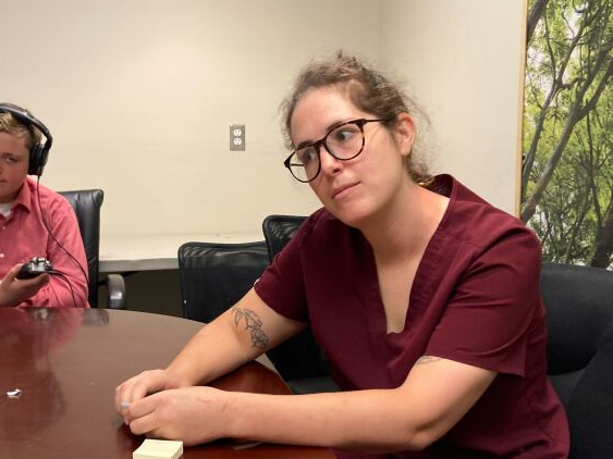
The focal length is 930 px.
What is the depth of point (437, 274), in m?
1.262
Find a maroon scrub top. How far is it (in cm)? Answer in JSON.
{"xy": [444, 325], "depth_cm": 117.6}
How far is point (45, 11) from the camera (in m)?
2.951
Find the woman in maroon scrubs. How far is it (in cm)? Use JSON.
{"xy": [394, 344], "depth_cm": 130.2}
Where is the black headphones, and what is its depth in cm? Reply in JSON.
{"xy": [23, 119], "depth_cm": 205.7}
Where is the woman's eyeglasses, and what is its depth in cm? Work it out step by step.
Pixel: (333, 145)
Opposite edges: (289, 171), (388, 120)
Apparent span = sqrt((388 - 289)**2 + (171 - 120)**2) = 111 px
True span ~ 15.4 cm
Depth = focal length * true span / apparent span = 930 * 15.4 / 111 = 129.0 cm
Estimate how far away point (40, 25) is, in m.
2.957
